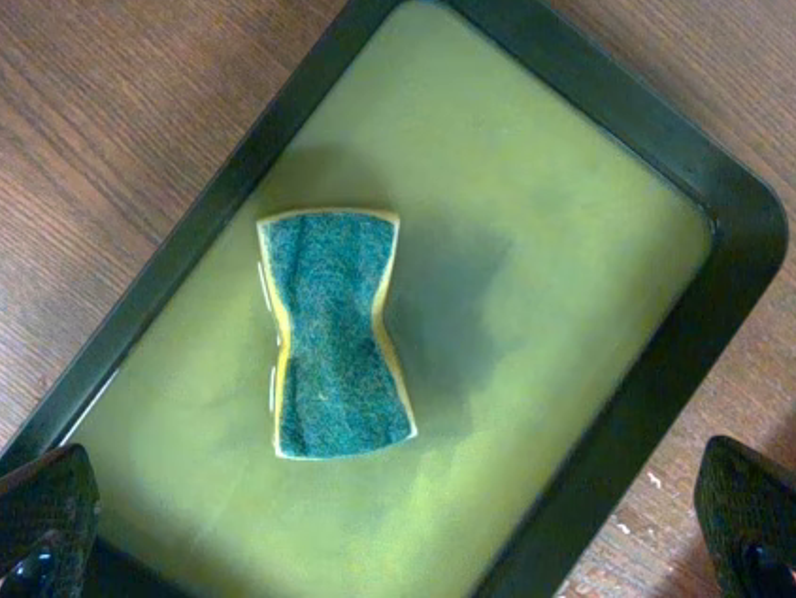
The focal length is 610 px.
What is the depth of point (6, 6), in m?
0.242
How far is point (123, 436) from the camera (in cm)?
24.1
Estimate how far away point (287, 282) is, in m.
0.224
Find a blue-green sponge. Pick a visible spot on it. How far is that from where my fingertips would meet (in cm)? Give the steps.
Where the fingertips would meet: at (395, 476), depth ≈ 9.5 cm
Blue-green sponge: at (338, 397), depth ≈ 22.2 cm
Forward = object depth - fingertip depth = 22.2 - 9.5 = 12.7 cm
Right of the fingertips ≈ -2.2 cm
Down from the fingertips ≈ 1.6 cm
Straight-line distance = √(forward² + right² + down²) = √(12.7² + (-2.2)² + 1.6²) = 13.0 cm
